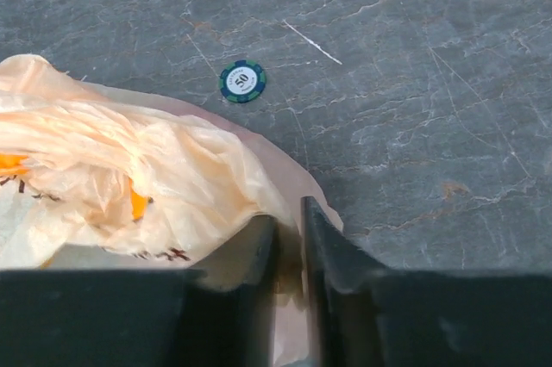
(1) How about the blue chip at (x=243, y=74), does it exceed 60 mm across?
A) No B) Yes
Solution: A
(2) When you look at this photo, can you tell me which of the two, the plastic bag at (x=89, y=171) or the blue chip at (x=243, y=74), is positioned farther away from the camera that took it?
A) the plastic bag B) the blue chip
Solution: B
